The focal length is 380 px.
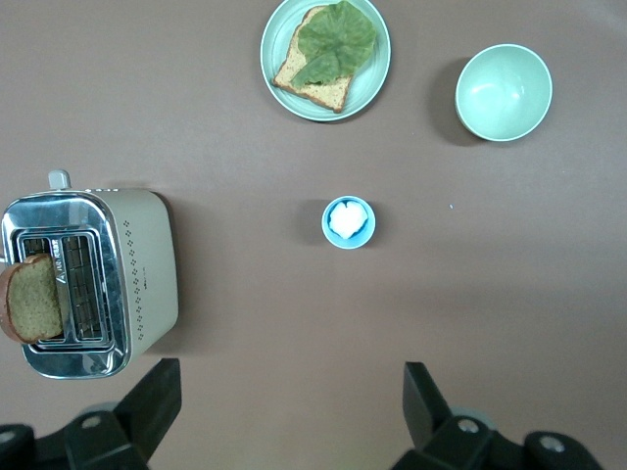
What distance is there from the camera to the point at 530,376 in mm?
649

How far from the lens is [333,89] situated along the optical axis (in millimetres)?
583

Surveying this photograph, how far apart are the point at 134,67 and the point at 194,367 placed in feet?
1.726

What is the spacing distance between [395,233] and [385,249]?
0.031 m

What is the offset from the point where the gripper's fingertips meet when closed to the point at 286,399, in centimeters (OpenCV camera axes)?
(-4.4, 22.6, 51.8)

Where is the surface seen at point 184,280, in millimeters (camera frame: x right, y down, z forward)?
(-231, 72, 664)

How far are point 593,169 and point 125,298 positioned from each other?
0.728m

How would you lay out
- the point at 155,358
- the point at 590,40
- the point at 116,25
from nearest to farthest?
the point at 590,40
the point at 116,25
the point at 155,358

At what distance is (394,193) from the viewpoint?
623 mm

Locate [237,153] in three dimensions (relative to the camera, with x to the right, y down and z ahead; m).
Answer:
(-0.131, -0.143, 0.629)

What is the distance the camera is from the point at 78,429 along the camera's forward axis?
0.335 feet

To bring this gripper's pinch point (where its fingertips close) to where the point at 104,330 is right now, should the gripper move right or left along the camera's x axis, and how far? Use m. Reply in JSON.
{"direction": "left", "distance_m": 0.280}

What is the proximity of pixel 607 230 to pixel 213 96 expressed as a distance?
2.226 feet

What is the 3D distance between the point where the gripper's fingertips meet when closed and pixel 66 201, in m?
0.466

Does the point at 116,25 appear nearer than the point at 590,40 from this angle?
No

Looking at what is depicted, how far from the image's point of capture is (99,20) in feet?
2.010

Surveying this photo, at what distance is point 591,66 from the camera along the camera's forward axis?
22.82 inches

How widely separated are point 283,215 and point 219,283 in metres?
0.163

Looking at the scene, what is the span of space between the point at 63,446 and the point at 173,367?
4.8cm

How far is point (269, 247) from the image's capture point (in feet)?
2.124

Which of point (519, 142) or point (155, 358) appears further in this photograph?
point (155, 358)

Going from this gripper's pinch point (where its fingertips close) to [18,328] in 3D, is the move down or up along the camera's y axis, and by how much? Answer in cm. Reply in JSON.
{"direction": "down", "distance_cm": 4.6}

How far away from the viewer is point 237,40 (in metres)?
0.605

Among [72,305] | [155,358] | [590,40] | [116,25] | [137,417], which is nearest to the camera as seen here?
[137,417]

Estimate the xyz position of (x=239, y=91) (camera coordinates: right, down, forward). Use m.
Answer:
(-0.125, -0.240, 0.615)

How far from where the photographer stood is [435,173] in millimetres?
615
